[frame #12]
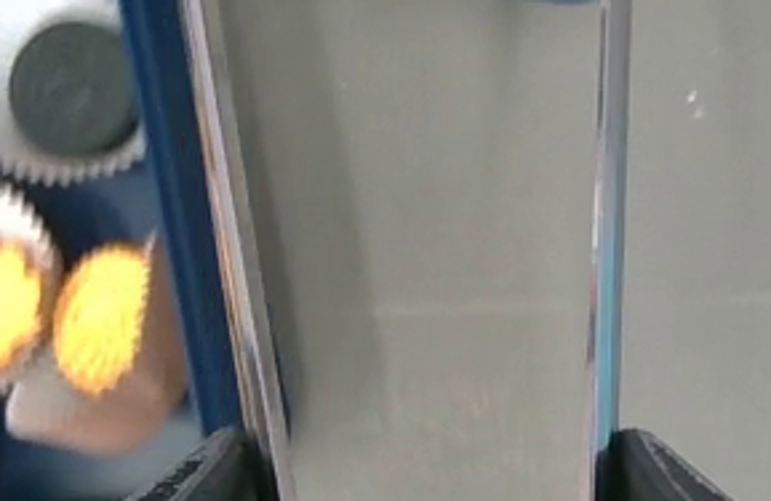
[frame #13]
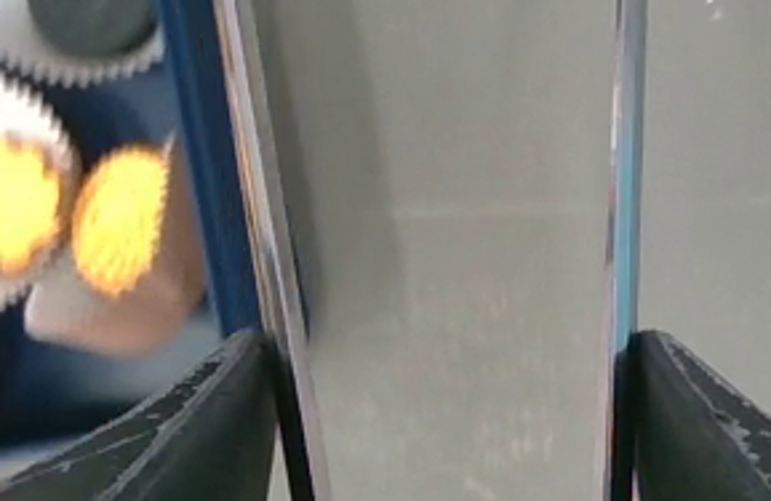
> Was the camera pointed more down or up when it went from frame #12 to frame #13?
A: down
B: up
A: down
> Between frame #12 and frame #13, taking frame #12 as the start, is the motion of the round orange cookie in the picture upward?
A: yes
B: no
A: yes
